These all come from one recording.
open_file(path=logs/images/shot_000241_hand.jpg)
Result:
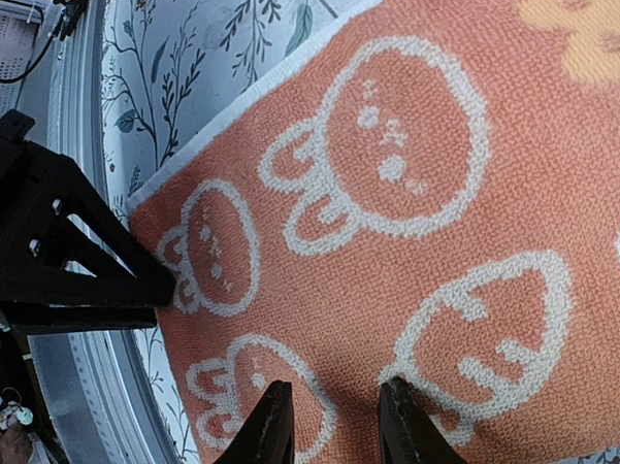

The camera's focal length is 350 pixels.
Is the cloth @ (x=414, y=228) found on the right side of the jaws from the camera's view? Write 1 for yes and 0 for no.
1

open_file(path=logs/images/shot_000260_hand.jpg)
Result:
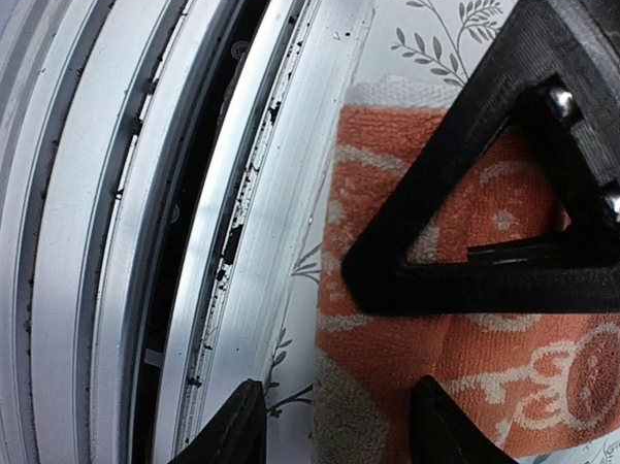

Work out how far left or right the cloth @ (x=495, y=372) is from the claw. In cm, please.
right by 5.2

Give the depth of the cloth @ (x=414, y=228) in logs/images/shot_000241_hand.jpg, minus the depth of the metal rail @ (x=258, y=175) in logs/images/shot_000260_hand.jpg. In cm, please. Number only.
-3.8

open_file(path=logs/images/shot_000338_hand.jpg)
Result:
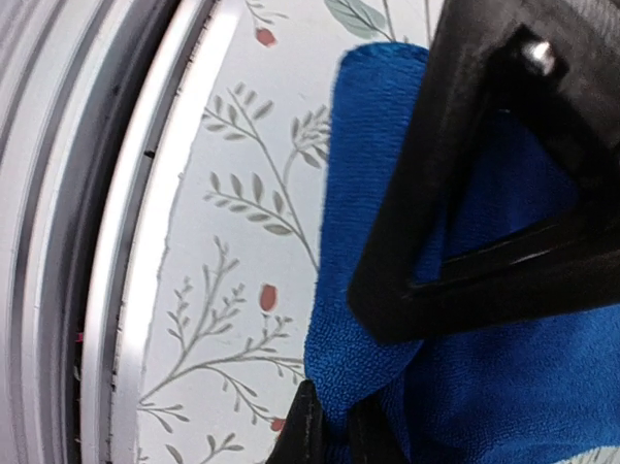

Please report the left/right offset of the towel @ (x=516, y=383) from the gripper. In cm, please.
right by 6.5

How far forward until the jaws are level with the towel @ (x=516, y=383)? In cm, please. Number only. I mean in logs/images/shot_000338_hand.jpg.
0.6

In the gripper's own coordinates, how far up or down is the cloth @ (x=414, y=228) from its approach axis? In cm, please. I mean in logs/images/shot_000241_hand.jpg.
up by 4.9

